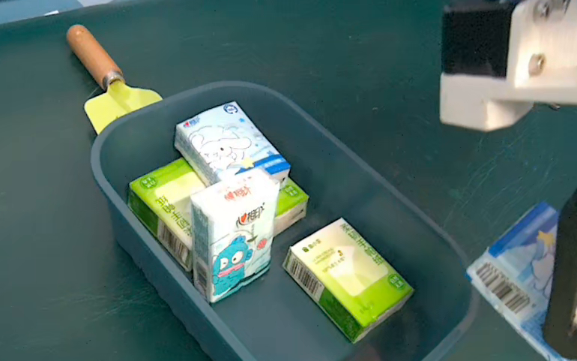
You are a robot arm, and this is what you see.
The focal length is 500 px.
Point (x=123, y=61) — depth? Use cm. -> roughly 47.5 centimetres
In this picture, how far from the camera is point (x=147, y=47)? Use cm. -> roughly 49.8 centimetres
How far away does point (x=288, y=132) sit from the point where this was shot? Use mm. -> roughly 392 millimetres
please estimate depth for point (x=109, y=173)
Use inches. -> roughly 12.7 inches
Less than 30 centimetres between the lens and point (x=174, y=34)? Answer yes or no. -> no
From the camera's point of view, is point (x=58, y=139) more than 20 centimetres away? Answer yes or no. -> yes
